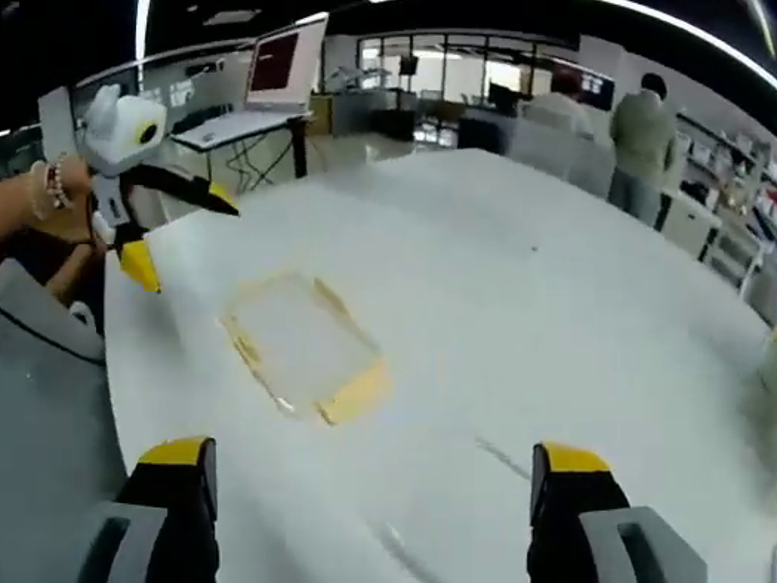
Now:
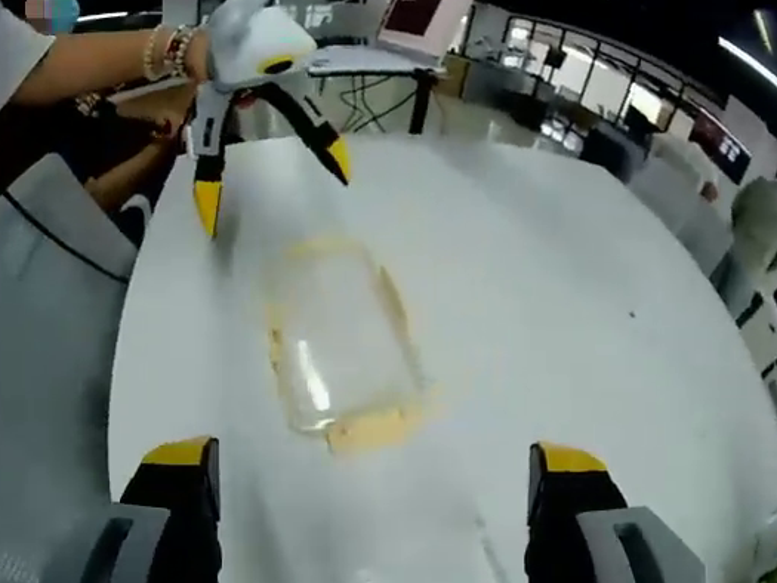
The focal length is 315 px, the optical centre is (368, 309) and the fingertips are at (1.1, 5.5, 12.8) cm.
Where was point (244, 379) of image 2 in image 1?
[233, 392]
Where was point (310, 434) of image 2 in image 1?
[300, 414]
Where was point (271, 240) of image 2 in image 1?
[213, 289]
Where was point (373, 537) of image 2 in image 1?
[378, 485]
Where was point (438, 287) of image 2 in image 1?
[365, 281]
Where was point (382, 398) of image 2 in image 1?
[351, 370]
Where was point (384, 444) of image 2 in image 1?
[365, 409]
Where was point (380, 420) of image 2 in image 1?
[355, 386]
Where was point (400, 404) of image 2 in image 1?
[367, 370]
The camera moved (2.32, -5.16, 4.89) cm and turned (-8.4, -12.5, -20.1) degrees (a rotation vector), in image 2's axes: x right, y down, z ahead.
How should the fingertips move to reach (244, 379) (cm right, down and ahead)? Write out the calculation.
Match in image 1: (233, 392)
Lens distortion: small
Corrected for the turn = (233, 392) rotated by (8.4, 12.5, 20.1) degrees = (298, 306)
Disparity in y = 306 - 379 = -73 px
Pixels from centre = 306 - 309 = -3 px
Depth = (focal length * move down - pixels from centre * move ahead) / disparity = (315 * (-5.16) - (-3) * 4.89) / (-73) = (-1625.4 - (-14.67)) / (-73) = -1610.73 / (-73) = 22.1 cm
Right of the camera: about -9.4 cm
Down from the camera: about 5.3 cm
Offset = (right, down, depth) - fingertips = (-9.4, 5.3, 22.1) - (1.1, 5.5, 12.8) = (-10.5, -0.2, 9.3) cm
Would closing now pinch that exact spot? no
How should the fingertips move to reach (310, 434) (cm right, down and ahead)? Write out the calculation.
Match in image 1: (300, 414)
Lens distortion: small
Corrected for the turn = (300, 414) rotated by (8.4, 12.5, 20.1) degrees = (348, 347)
Disparity in y = 347 - 434 = -87 px
Pixels from centre = 347 - 309 = 38 px
Depth = (focal length * move down - pixels from centre * move ahead) / disparity = (315 * (-5.16) - 38 * 4.89) / (-87) = (-1625.4 - 185.82) / (-87) = -1811.22 / (-87) = 20.8 cm
Right of the camera: about -4.2 cm
Down from the camera: about 8.9 cm
Offset = (right, down, depth) - fingertips = (-4.2, 8.9, 20.8) - (1.1, 5.5, 12.8) = (-5.3, 3.4, 8.0) cm
Would closing now pinch that exact spot? no
